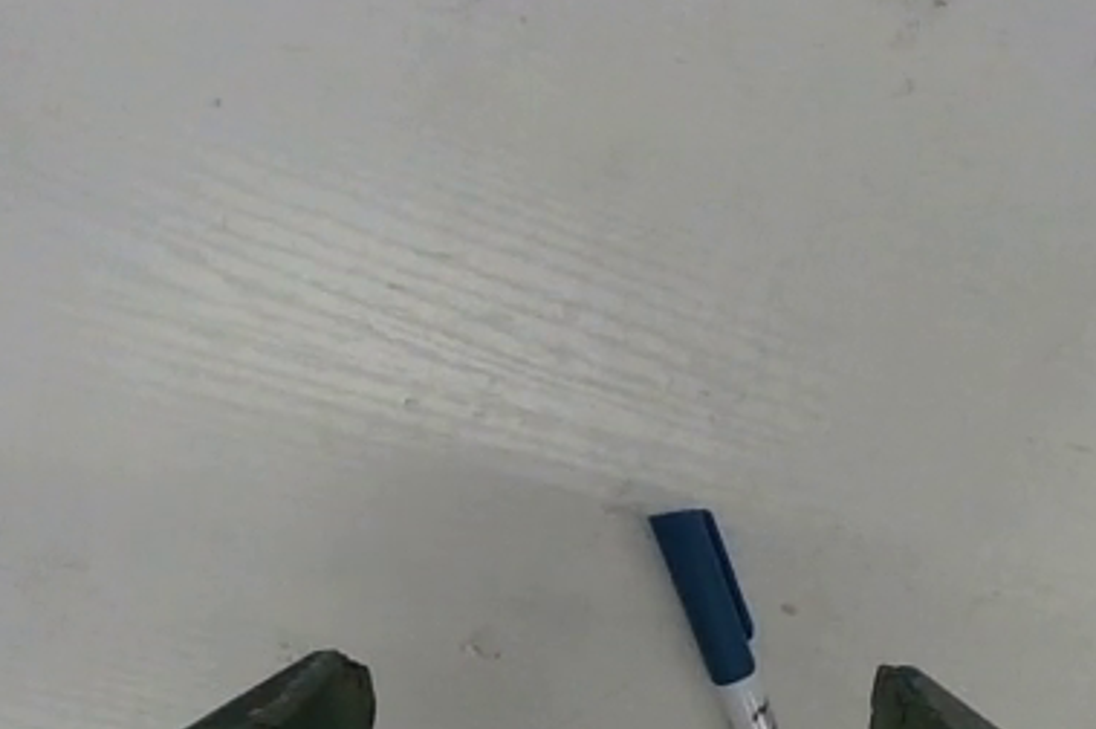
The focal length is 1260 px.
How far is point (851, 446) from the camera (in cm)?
29.5
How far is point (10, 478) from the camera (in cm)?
26.5
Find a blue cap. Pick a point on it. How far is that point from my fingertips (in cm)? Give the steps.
Where the fingertips would meet: pixel (612, 687), depth: about 14.9 cm
Blue cap: pixel (683, 530), depth: about 28.4 cm
Forward = object depth - fingertip depth = 28.4 - 14.9 = 13.5 cm
Right of the fingertips: about 1.2 cm
Down from the fingertips: about -2.0 cm
Distance = sqrt(forward^2 + right^2 + down^2) = sqrt(13.5^2 + 1.2^2 + (-2.0)^2) = 13.7 cm
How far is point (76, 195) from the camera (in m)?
0.26
